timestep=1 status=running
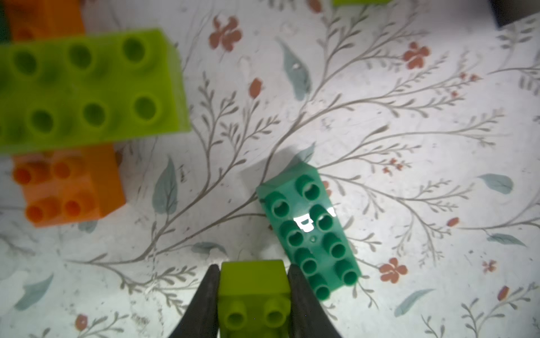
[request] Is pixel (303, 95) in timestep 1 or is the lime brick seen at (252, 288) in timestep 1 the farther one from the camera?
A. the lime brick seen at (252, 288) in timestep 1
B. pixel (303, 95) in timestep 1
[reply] B
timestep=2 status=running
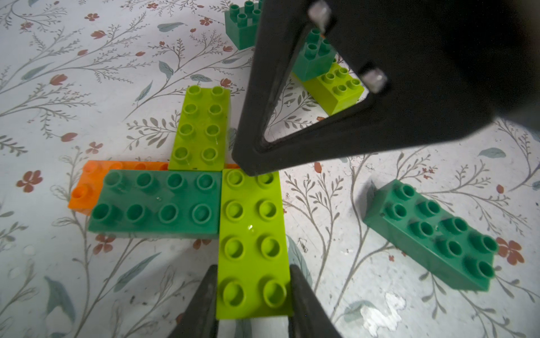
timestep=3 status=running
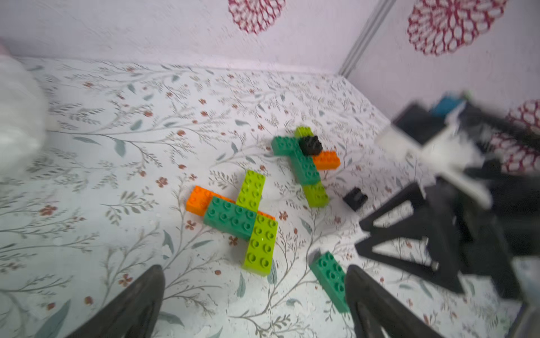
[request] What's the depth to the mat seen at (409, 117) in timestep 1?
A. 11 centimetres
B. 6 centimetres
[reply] A
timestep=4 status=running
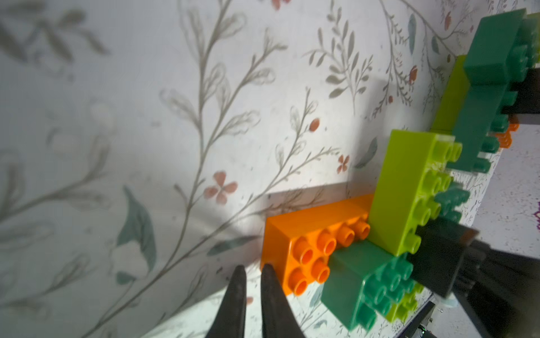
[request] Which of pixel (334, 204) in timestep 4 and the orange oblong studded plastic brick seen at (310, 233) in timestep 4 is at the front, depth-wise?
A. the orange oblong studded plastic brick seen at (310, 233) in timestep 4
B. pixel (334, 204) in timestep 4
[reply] A
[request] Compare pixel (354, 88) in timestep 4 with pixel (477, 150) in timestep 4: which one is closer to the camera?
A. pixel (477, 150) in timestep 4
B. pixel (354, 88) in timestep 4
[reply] B
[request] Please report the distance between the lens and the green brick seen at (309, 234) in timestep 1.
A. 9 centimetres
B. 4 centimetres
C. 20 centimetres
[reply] A
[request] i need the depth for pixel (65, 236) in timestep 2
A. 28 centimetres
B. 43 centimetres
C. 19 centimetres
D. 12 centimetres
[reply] D
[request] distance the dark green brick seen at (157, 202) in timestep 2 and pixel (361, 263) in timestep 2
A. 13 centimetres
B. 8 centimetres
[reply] A
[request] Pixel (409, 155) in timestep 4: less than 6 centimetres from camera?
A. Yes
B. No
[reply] B
